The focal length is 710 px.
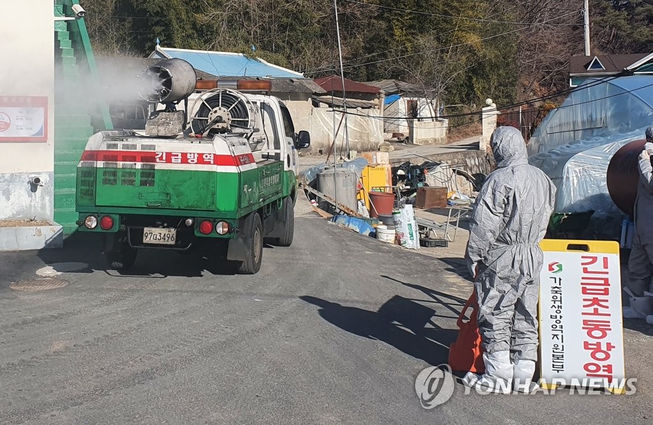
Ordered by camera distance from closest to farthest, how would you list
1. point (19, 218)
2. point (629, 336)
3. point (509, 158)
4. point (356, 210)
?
point (509, 158)
point (629, 336)
point (19, 218)
point (356, 210)

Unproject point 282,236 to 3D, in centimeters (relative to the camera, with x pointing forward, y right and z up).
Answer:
(1168, -72, -39)

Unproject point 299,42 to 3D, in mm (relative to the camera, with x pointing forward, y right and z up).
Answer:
(44344, -1696, 10634)

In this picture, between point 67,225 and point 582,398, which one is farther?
point 67,225

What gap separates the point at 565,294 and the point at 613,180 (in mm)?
7976

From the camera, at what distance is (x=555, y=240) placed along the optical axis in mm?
5508

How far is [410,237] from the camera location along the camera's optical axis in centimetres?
1454

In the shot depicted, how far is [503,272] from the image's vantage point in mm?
5121

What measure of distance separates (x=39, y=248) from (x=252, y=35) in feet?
113

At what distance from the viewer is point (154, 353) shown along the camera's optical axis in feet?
19.9

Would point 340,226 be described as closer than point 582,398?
No

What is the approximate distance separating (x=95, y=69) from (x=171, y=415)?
11.5 meters

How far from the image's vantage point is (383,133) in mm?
39031

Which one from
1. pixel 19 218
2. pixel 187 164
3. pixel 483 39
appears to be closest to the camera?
pixel 187 164

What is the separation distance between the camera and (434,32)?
44875 millimetres

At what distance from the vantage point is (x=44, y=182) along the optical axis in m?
11.9

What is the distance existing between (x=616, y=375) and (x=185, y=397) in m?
3.18

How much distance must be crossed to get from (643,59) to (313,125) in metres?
14.9

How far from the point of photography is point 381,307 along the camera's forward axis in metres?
8.05

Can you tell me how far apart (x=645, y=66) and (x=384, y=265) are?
17701mm

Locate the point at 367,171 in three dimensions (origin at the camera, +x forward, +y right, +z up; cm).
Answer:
(2267, 132, 130)

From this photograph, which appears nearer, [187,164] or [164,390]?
[164,390]

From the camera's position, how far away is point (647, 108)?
18.6 meters
